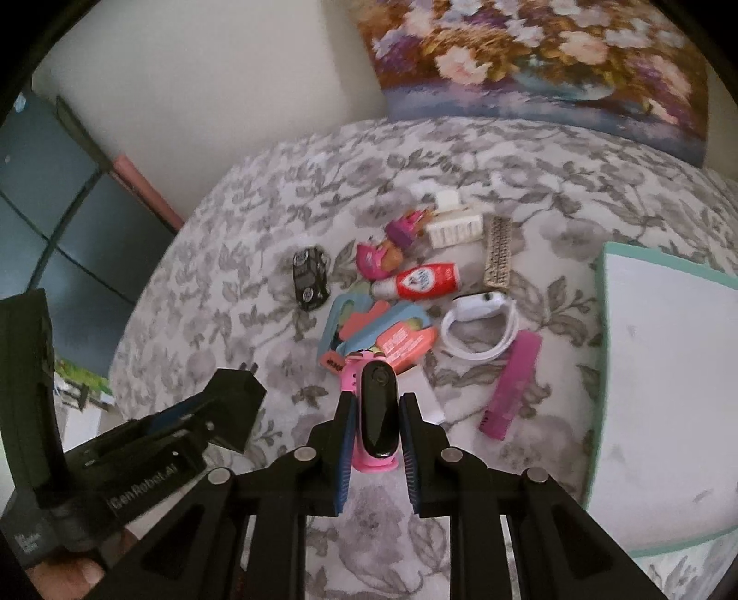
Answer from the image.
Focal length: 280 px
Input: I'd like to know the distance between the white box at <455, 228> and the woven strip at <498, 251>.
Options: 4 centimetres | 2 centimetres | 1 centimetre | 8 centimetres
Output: 4 centimetres
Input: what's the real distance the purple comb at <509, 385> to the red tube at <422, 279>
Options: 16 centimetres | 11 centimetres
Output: 11 centimetres
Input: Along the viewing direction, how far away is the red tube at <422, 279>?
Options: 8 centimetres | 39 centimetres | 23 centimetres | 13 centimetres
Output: 23 centimetres
